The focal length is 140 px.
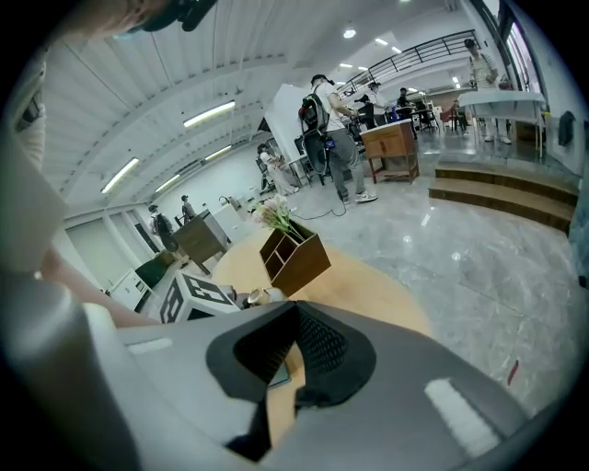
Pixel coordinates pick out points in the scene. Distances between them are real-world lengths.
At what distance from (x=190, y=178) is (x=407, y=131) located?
5.786m

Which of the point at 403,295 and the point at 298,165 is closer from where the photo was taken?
the point at 403,295

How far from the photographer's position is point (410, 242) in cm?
79.7

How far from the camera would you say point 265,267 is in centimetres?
38.3

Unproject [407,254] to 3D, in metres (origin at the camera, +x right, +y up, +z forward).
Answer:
(0.711, -0.134, 0.747)

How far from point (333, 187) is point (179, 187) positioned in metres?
5.117

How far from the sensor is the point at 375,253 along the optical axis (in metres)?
0.887

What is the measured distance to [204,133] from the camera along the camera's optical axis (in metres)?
3.035

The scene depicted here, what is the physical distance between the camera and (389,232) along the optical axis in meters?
0.974

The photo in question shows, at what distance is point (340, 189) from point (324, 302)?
5.482 ft

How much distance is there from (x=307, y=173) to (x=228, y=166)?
9.573ft

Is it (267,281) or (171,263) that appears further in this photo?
(171,263)

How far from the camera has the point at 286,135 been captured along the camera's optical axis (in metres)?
3.591

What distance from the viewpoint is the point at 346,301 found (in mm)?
276

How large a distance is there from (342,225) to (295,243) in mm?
1121

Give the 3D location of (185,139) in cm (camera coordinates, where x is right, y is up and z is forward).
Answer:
(-287.6, 244.8, 262.0)

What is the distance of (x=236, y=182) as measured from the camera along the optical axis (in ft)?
14.769

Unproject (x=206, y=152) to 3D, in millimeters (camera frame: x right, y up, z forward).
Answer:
(-3066, 2784, 3874)

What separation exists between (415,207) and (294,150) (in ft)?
12.237

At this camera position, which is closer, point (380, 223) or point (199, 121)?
point (380, 223)

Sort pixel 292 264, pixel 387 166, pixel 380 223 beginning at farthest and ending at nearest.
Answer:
1. pixel 387 166
2. pixel 380 223
3. pixel 292 264

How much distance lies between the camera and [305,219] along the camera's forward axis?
1.871 metres

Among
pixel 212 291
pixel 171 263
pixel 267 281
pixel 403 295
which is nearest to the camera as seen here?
pixel 212 291
